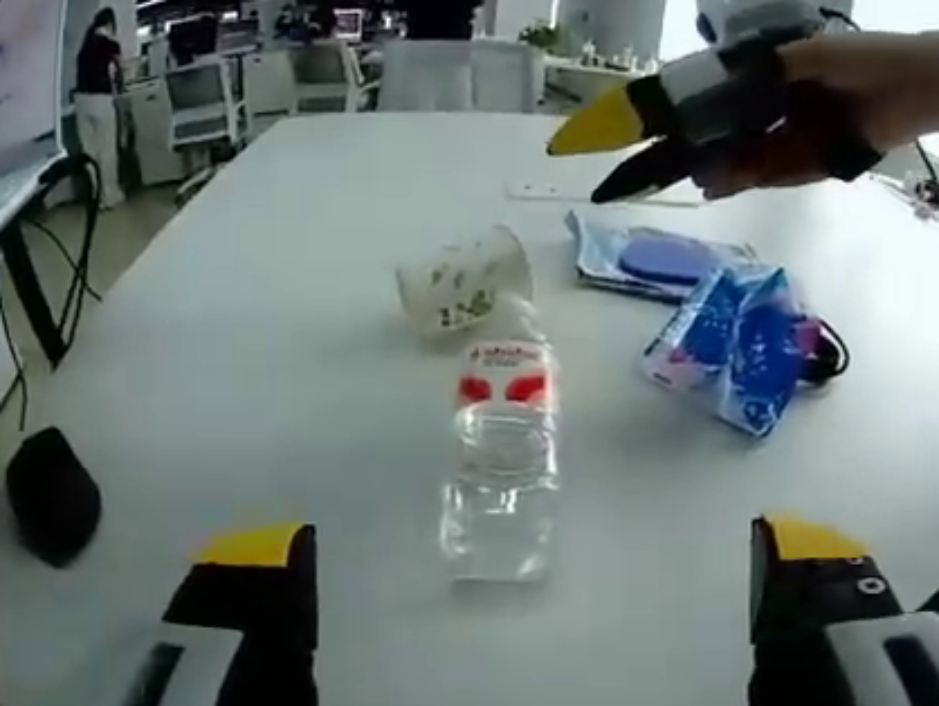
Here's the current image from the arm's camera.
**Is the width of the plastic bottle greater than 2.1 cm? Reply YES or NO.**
YES

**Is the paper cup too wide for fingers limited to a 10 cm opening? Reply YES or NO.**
NO

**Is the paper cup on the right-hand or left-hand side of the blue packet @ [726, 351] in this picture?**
left

